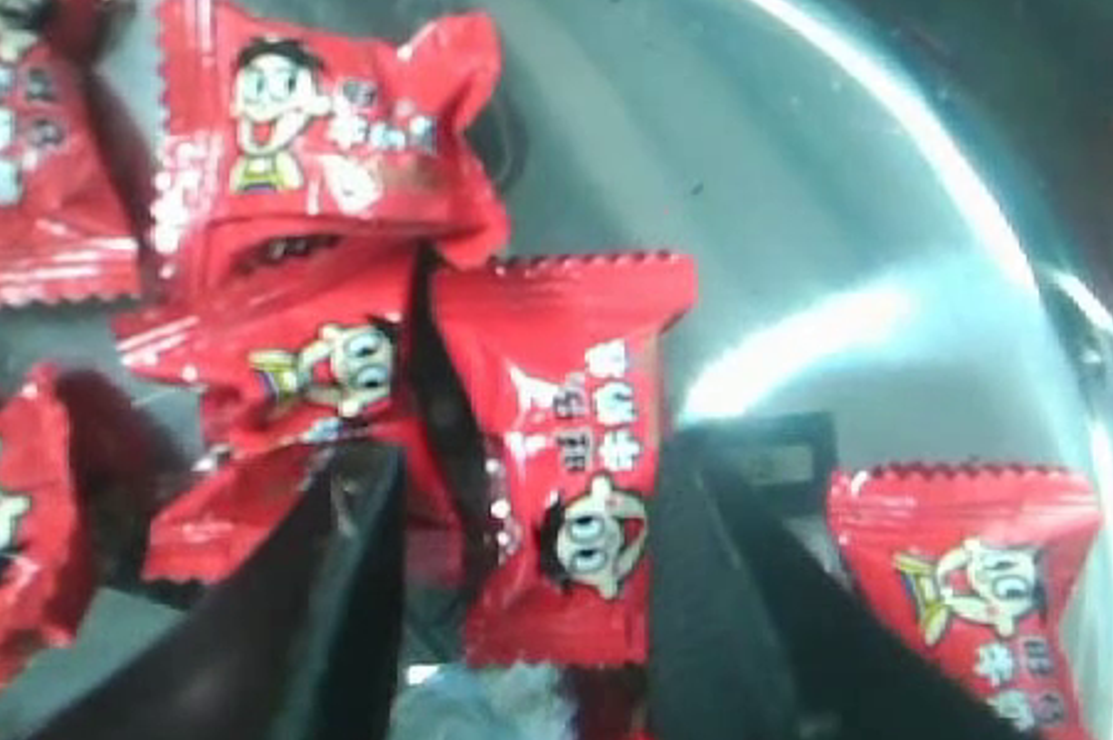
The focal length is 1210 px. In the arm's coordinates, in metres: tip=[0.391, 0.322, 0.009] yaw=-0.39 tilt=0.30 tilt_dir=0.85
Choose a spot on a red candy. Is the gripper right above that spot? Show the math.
Red candy: pixel (549, 339)
Spot straight below the gripper: (534, 513)
Error right in the picture ~ 0.002 m
Error up in the picture ~ 0.017 m
Picture right, in the arm's axes = (cos(yaw), sin(yaw)) = (cos(-0.39), sin(-0.39)) = (0.925, -0.380)
Picture up, in the arm's axes = (-sin(yaw), cos(yaw)) = (0.380, 0.925)
Move = error right * picture right + error up * picture up = 0.002 * (0.925, -0.380) + 0.017 * (0.380, 0.925) = (0.008, 0.015) m
New position = tip + move = (0.391, 0.322) + (0.008, 0.015) = (0.399, 0.337) m
Distance to move = sqrt(0.008**2 + 0.015**2) = 0.017 m
Lined up (within 0.02 m)? 0.017 < 0.02, so yes
